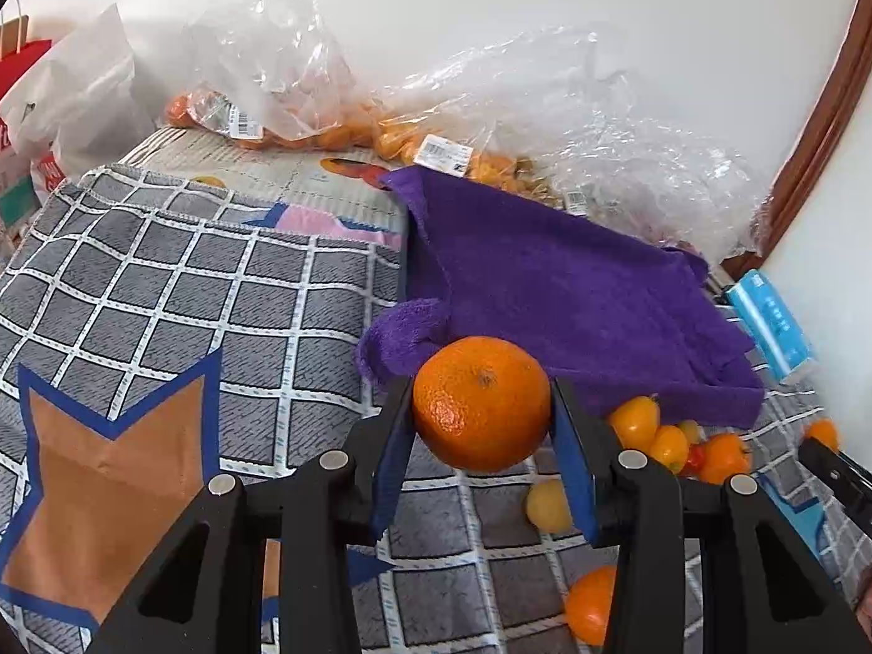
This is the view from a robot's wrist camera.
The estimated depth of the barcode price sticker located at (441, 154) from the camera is 38.5 cm.
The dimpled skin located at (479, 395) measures 3.8 cm across.
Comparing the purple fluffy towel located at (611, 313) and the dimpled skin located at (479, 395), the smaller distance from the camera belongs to the dimpled skin.
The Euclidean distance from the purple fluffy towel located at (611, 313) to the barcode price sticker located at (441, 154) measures 23.3 cm.
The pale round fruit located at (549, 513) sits 15.2 cm from the camera.
